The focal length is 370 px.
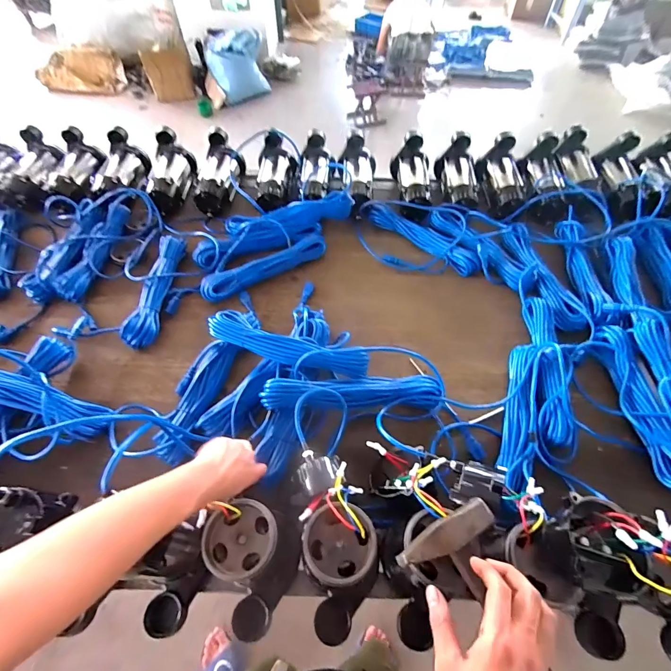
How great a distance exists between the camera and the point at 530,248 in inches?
39.49

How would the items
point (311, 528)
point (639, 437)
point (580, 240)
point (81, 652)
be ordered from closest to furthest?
point (311, 528) → point (639, 437) → point (580, 240) → point (81, 652)

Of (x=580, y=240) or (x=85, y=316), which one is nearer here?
(x=85, y=316)

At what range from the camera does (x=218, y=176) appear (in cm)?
116.0

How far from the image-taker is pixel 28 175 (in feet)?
3.74

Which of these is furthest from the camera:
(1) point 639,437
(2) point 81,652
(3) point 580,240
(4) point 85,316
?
(2) point 81,652

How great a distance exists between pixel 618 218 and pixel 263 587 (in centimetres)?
127.7

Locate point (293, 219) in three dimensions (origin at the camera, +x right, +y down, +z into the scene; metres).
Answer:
(-0.118, -0.326, 1.039)

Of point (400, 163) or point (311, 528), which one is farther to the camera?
point (400, 163)

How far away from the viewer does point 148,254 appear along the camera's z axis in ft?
3.35

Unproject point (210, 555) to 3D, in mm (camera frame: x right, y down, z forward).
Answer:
(-157, 276, 461)

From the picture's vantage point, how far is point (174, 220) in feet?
3.81

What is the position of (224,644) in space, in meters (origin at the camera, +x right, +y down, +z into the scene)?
(-0.355, 0.988, 1.176)

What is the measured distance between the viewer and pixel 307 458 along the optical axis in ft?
1.95

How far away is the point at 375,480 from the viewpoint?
25.13 inches

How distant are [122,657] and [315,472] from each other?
1155 mm

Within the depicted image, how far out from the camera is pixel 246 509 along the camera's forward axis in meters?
0.50

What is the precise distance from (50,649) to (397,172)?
73.23 inches

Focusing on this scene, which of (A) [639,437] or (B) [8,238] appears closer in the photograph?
(A) [639,437]

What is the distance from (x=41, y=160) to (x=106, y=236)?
0.49 meters

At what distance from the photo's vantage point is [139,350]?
2.781 ft

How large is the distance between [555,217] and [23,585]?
131.1cm

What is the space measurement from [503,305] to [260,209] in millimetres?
714
